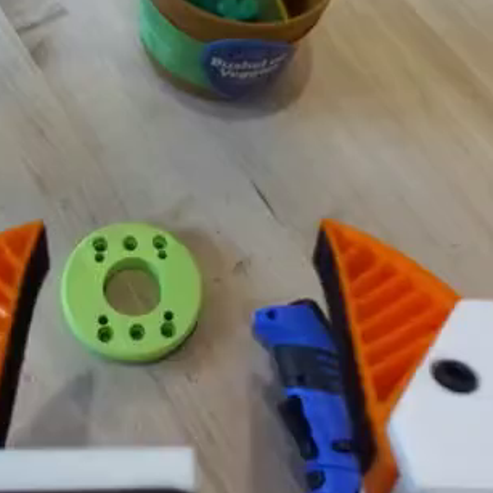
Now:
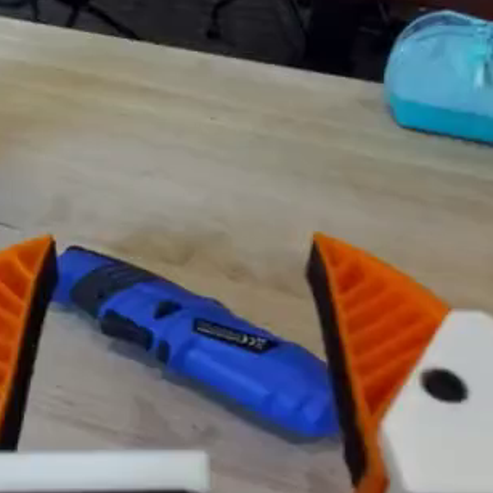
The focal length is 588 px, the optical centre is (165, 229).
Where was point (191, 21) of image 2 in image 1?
out of view
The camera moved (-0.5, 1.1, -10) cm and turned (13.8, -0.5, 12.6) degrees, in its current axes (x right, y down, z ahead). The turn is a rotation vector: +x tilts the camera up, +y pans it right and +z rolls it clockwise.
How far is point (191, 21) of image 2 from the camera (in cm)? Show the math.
Match in image 1: out of view, so can't triangulate
Depth ≈ 237.2 cm
